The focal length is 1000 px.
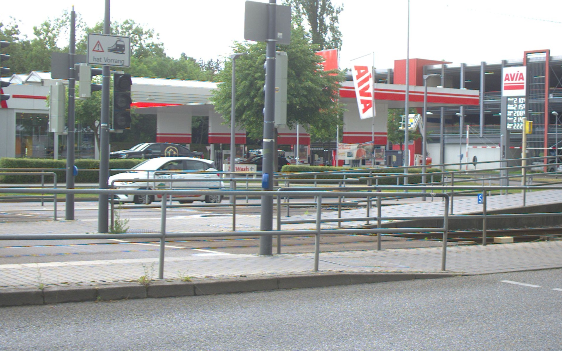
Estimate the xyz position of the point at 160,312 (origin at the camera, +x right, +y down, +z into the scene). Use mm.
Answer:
(-1069, 1258, 9032)

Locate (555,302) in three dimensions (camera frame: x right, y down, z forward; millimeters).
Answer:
(2895, 1358, 10521)

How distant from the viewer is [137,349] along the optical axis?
7461mm

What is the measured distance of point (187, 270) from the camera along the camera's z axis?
11.1m

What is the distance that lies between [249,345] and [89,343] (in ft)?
4.03

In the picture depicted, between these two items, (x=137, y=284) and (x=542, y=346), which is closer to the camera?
(x=542, y=346)

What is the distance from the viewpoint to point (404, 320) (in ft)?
29.6

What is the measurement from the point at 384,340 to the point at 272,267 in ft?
11.7

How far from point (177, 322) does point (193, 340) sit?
819 mm

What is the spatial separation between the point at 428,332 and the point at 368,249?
5822 mm

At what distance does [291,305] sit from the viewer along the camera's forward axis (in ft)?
32.1

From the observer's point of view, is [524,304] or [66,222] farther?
[66,222]

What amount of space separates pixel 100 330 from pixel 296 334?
1.60m

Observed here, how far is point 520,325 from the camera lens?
29.3ft

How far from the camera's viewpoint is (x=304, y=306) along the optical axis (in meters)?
9.63

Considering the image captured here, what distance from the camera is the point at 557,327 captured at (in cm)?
891

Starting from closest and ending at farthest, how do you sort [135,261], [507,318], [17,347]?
[17,347]
[507,318]
[135,261]

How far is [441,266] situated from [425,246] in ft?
6.58

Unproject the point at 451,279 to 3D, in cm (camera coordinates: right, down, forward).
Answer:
(203, 126, 1183)

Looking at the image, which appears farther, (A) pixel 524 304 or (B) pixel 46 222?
(B) pixel 46 222

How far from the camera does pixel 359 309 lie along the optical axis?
9.59 meters

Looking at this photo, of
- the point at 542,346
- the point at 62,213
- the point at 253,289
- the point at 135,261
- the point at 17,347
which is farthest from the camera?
the point at 62,213

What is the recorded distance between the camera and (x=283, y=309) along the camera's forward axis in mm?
9430
